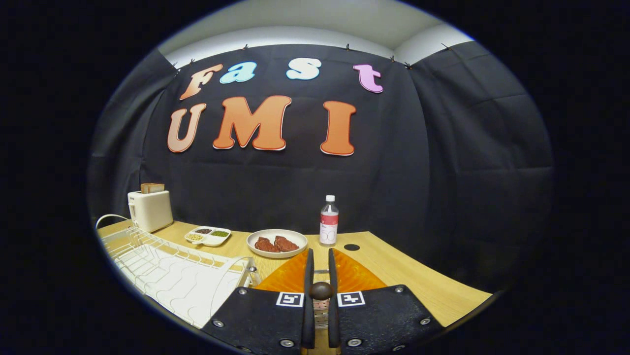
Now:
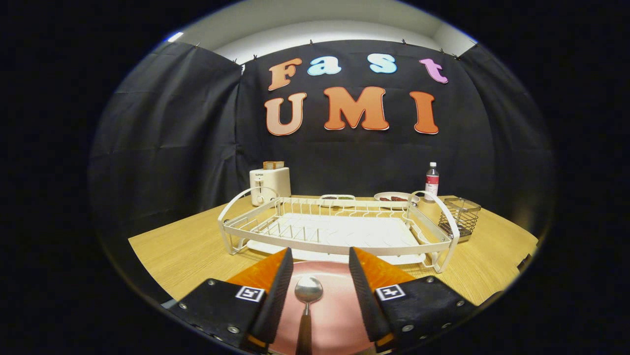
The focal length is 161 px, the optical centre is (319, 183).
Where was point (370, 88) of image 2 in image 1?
[274, 97]
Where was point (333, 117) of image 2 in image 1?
[223, 133]
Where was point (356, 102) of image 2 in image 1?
[252, 115]
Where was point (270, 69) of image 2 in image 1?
[193, 75]
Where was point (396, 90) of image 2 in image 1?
[307, 100]
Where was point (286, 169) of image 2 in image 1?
[164, 194]
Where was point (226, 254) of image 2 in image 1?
out of view
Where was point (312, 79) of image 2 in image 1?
[220, 87]
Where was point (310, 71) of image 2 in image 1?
[222, 78]
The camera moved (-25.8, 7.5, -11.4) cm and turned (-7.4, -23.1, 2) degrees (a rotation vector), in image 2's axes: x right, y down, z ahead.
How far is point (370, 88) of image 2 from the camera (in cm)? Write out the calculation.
In image 1: (274, 97)
Lens distortion: too large to triangulate
Depth ≈ 73.6 cm
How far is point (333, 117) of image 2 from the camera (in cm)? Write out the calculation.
In image 1: (223, 133)
Lens distortion: too large to triangulate
Depth ≈ 82.0 cm
